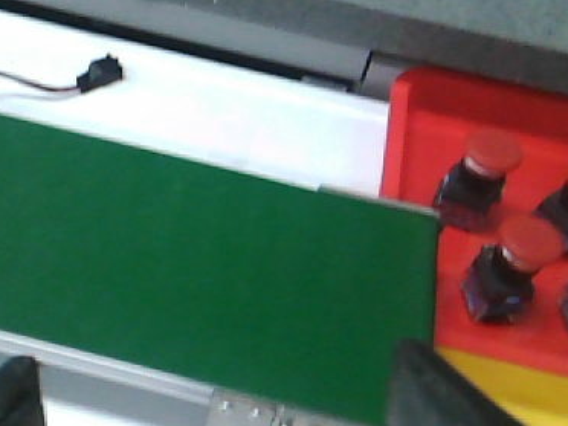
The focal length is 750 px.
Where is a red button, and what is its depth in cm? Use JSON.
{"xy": [535, 245], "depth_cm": 44.3}
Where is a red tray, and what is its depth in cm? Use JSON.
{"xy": [435, 104], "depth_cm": 61.0}
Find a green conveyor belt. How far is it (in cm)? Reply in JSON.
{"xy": [222, 278], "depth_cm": 42.0}
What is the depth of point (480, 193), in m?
0.508
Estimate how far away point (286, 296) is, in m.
0.416
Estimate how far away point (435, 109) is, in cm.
61.2
